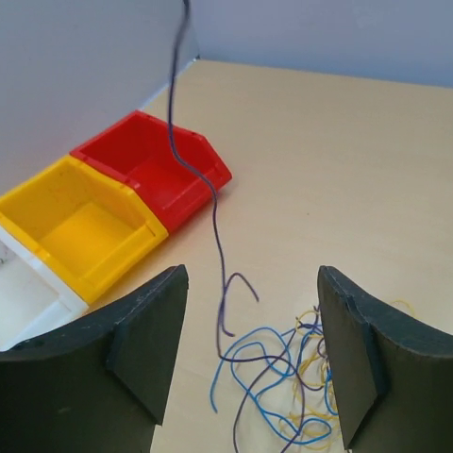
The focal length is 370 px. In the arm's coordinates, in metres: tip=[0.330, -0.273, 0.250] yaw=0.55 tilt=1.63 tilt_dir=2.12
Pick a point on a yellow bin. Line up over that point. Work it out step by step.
Yellow bin: pixel (79, 219)
Going straight down, the gripper lands at: (292, 431)
Error right in the picture ≈ -0.283 m
Error up in the picture ≈ 0.272 m
Picture right, in the arm's axes = (cos(yaw), sin(yaw)) = (cos(0.55), sin(0.55)) = (0.853, 0.523)
Picture up, in the arm's axes = (-sin(yaw), cos(yaw)) = (-0.523, 0.853)
Move = error right × picture right + error up × picture up = -0.283 × (0.853, 0.523) + 0.272 × (-0.523, 0.853) = (-0.384, 0.084) m
New position = tip + move = (0.330, -0.273) + (-0.384, 0.084) = (-0.054, -0.189) m
Length of the move = √((-0.384)² + 0.084²) = 0.393 m
Lined up to begin with (within 0.02 m)? 0.393 ≥ 0.02, so no
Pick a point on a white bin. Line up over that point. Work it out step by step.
White bin: pixel (14, 301)
Going straight down, the gripper lands at: (292, 431)
Error right in the picture ≈ -0.323 m
Error up in the picture ≈ 0.145 m
Picture right, in the arm's axes = (cos(yaw), sin(yaw)) = (cos(0.55), sin(0.55)) = (0.853, 0.523)
Picture up, in the arm's axes = (-sin(yaw), cos(yaw)) = (-0.523, 0.853)
Move = error right × picture right + error up × picture up = -0.323 × (0.853, 0.523) + 0.145 × (-0.523, 0.853) = (-0.351, -0.045) m
New position = tip + move = (0.330, -0.273) + (-0.351, -0.045) = (-0.021, -0.318) m
Length of the move = √((-0.351)² + (-0.045)²) = 0.354 m
Lined up to begin with (within 0.02 m)? 0.354 ≥ 0.02, so no
